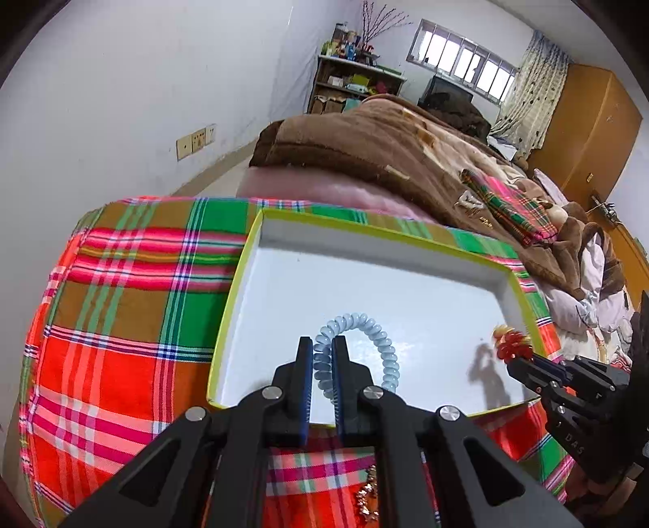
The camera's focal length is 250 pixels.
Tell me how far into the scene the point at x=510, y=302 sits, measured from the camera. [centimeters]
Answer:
22.2
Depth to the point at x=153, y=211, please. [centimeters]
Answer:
20.4
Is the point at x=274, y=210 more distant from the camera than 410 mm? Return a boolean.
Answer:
false
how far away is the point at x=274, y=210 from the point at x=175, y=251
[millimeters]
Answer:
91
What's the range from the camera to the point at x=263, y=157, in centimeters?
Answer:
33.6
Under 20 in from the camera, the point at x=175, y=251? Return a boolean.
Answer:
true
